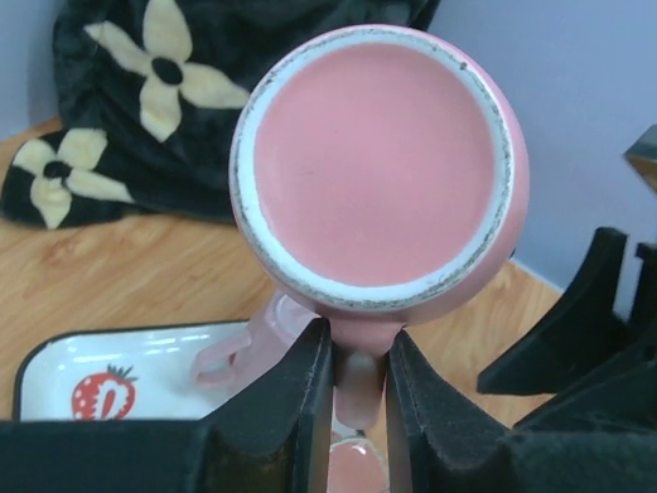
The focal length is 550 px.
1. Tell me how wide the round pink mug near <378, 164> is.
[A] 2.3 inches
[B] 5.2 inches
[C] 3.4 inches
A
